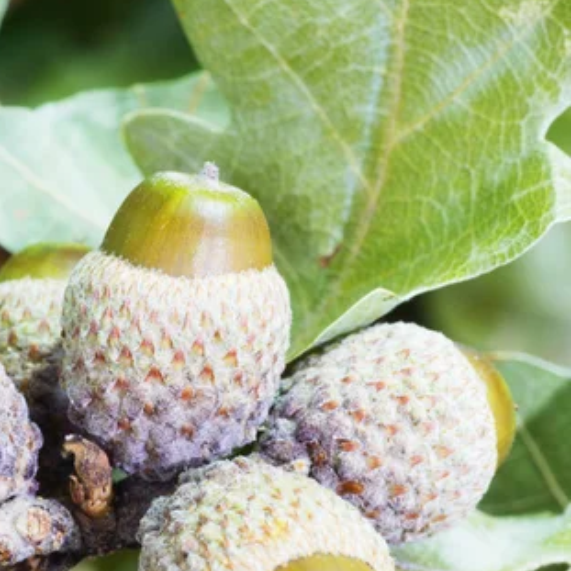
Tell me how far into the scene the acorn at (175, 325) sits, measured from the camera. [m] 0.140 metres.
How far away from the viewer does the textured acorn cap at (235, 562) sit in m? 0.133 metres.
For this image, determine the depth of the spot at pixel (204, 245). [m] 0.141 metres.
How far is it from the spot at pixel (248, 507) over to the textured acorn cap at (235, 562) in m? 0.005 metres.
How far into the scene is the spot at pixel (248, 507), counting from the camera in m? 0.137 metres.
